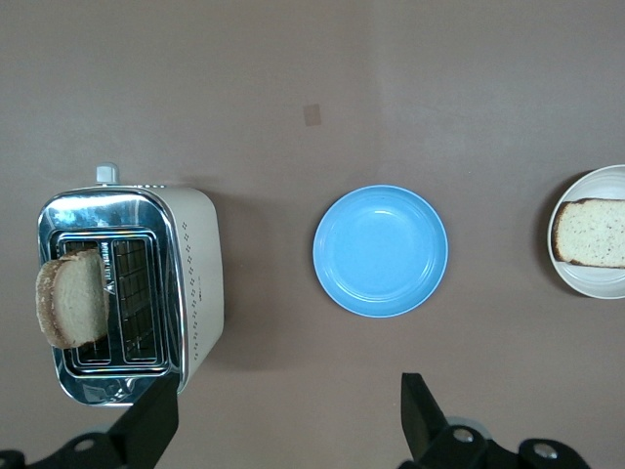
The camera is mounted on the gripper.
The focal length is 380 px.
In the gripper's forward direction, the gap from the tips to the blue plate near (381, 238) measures 412 mm.
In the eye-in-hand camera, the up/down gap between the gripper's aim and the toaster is 48 mm up.
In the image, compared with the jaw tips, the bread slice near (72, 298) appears higher.
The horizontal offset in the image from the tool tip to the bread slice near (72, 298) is 241 mm left.
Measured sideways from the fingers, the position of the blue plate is 109 mm right.
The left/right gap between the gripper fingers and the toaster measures 162 mm left.
